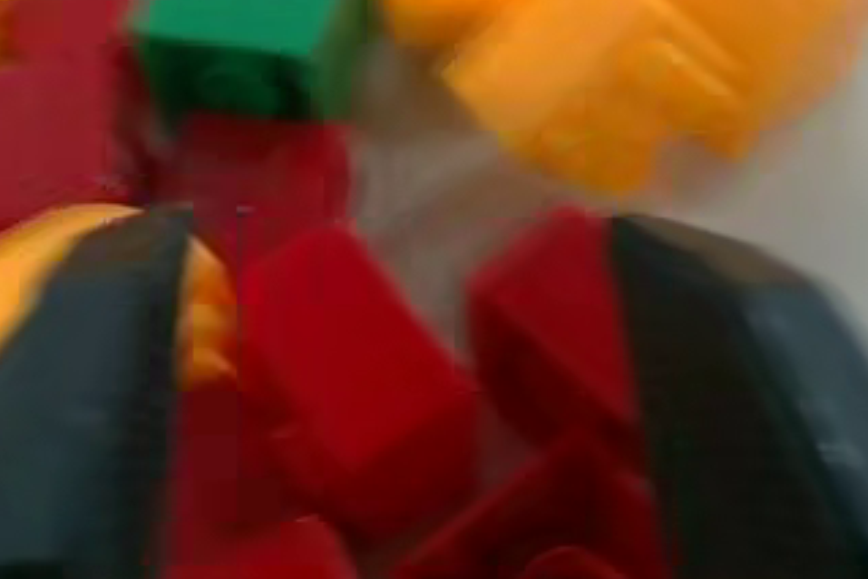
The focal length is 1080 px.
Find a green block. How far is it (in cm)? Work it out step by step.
Pixel: (254, 17)
Opposite edges: (146, 2), (366, 7)
Size in pixels = √((366 − 146)² + (7 − 2)²) = 220 px
True size ≈ 3.5 cm
Distance from the camera = focal length × true size / size in pixels = 1080 × 3.5 / 220 = 17.2 cm
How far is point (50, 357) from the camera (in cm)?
7.4
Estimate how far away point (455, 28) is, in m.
0.18
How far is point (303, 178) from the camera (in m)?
0.16
